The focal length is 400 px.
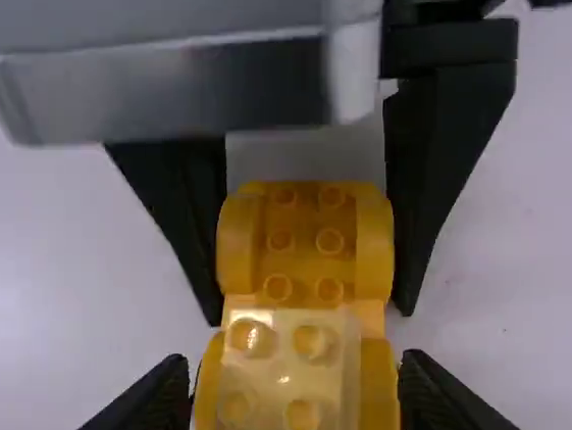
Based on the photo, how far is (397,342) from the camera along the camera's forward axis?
0.457ft

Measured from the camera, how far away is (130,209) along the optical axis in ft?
0.56

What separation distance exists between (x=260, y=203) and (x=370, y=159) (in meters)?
0.06

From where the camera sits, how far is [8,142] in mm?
194

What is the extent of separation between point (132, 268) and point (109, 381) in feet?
0.14

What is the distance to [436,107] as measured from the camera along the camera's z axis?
9.4 centimetres

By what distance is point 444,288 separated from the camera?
145 mm

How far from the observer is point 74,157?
186 mm

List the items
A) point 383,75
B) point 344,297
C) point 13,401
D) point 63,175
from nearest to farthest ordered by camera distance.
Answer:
point 383,75 → point 344,297 → point 13,401 → point 63,175

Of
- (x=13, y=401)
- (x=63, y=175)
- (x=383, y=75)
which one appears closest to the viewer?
(x=383, y=75)

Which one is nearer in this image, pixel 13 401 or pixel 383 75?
pixel 383 75

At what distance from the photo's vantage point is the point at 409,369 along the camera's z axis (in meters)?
0.09

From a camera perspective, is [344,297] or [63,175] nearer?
[344,297]

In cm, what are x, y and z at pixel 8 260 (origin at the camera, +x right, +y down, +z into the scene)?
(-11.6, 1.9, 16.8)

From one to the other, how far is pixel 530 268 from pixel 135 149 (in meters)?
0.14

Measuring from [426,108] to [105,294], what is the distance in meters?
0.13

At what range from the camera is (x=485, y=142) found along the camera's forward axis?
0.10 m

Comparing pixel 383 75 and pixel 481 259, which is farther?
pixel 481 259

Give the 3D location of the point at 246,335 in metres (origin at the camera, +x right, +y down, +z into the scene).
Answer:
(-0.011, 0.032, 0.106)

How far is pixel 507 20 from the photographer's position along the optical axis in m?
0.09

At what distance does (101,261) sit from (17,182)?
62mm

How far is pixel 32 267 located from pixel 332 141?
0.14 meters

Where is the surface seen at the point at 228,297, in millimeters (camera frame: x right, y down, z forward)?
(-18, 26, 127)
